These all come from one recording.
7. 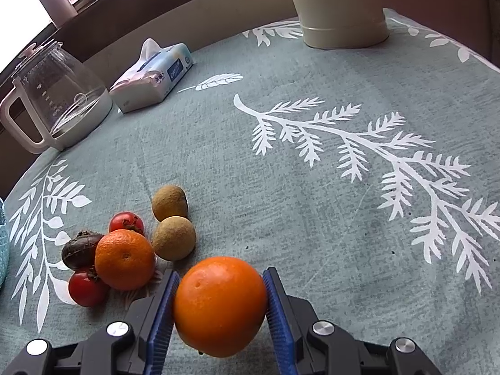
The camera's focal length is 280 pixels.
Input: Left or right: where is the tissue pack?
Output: left
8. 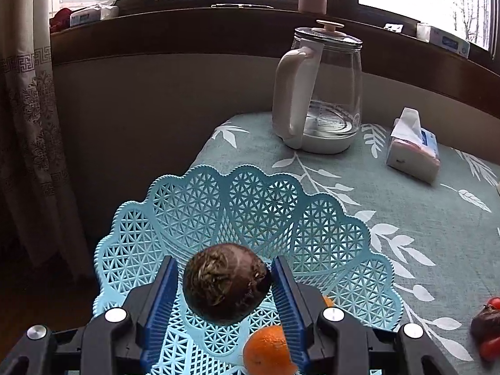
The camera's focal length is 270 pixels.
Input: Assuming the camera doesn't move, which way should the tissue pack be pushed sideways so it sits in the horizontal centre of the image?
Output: left
